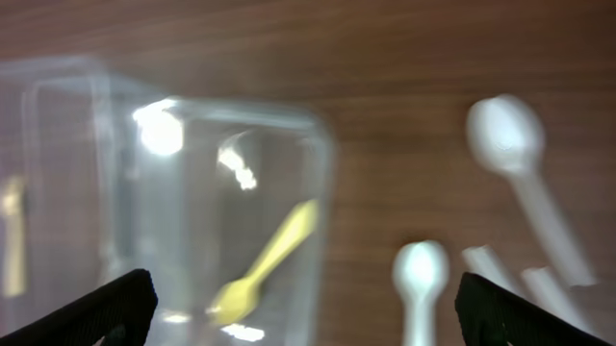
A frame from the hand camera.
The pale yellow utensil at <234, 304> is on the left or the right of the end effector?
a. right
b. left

b

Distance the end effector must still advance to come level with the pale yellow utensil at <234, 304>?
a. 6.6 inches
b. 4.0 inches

a

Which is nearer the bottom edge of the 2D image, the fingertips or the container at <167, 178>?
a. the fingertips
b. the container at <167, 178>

a

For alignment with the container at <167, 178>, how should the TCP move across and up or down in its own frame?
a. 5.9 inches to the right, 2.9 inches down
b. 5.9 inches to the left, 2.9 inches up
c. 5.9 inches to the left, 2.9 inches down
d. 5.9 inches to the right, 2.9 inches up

c

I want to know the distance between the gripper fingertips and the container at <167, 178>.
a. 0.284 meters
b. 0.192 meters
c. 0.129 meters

a

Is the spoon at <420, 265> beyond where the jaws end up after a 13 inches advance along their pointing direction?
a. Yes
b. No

b

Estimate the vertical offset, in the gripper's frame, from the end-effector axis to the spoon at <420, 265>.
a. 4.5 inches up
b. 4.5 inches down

b

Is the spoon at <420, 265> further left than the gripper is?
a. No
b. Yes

a

